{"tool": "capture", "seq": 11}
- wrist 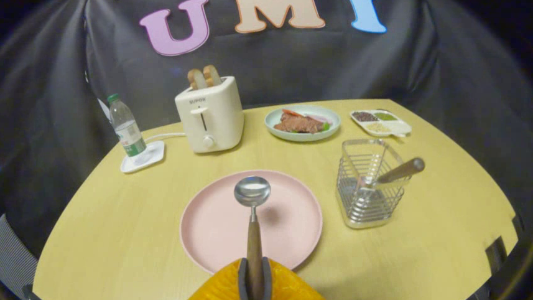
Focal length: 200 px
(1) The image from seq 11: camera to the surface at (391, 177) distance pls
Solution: 19.3 centimeters.
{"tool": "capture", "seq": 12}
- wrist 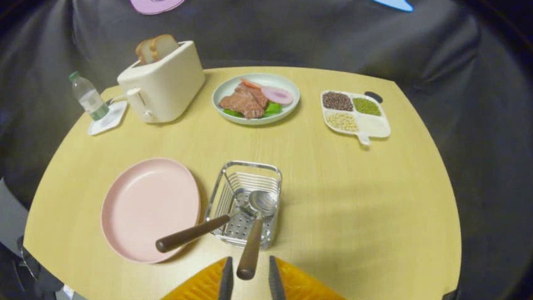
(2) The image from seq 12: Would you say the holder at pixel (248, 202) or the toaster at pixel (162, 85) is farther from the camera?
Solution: The toaster.
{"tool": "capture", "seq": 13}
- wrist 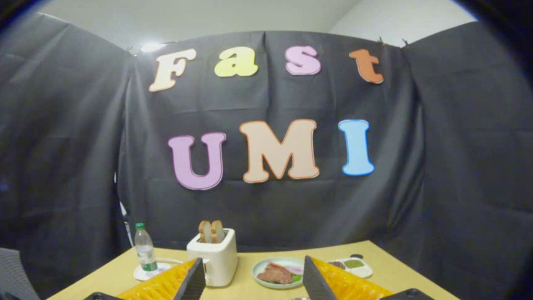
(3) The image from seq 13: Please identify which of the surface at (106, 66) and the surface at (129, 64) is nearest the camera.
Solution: The surface at (106, 66).
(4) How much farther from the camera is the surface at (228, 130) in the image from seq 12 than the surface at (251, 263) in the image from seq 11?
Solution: 30.9 centimeters.
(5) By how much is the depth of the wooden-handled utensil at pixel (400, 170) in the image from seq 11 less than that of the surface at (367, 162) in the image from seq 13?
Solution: 73.9 centimeters.
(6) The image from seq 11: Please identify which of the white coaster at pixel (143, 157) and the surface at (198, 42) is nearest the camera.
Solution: The white coaster at pixel (143, 157).
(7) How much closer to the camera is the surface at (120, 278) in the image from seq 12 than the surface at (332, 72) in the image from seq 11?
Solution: 54.5 centimeters.
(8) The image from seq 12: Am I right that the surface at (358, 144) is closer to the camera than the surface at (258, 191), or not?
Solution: No.
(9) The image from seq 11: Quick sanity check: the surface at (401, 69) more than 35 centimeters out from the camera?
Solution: Yes.
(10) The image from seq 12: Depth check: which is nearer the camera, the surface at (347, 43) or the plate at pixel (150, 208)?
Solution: The plate at pixel (150, 208).
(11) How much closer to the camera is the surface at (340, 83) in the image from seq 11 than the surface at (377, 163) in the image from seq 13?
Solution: 12.4 centimeters.
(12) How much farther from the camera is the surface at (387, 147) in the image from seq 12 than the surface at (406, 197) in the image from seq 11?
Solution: 10.0 centimeters.
